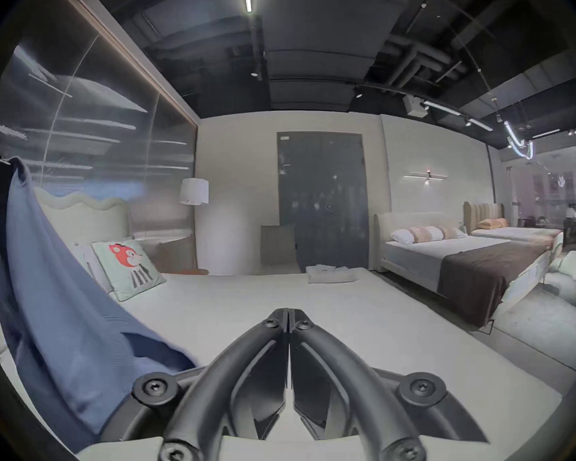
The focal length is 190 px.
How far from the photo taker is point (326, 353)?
0.224 feet

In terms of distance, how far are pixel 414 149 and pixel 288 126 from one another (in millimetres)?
2350

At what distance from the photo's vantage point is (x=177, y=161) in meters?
2.299

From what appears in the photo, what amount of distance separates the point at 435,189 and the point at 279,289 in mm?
3560

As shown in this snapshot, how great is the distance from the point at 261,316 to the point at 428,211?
351.1 centimetres

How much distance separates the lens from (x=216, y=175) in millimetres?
2846

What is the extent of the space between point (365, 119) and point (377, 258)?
7.975 feet

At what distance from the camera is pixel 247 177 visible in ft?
9.382

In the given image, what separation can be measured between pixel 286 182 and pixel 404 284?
2239mm

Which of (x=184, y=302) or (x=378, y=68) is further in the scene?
(x=378, y=68)

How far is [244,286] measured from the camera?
1106 mm

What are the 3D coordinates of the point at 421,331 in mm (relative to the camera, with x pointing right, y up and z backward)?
(446, -342, -478)

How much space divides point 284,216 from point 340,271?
186.1 centimetres

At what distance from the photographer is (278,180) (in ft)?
9.446

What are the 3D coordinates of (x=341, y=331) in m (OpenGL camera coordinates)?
(0.178, -0.346, -0.575)

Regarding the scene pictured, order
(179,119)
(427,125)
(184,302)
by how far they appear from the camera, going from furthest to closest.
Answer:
(427,125) → (179,119) → (184,302)

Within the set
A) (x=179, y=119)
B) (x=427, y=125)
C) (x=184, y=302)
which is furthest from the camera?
(x=427, y=125)

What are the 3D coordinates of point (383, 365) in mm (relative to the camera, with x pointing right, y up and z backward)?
(245, -354, -377)

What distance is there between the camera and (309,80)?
2044mm

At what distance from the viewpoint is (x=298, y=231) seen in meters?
2.925

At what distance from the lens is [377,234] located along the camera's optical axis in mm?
2806

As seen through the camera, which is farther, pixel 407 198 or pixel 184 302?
pixel 407 198

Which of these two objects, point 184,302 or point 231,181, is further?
point 231,181
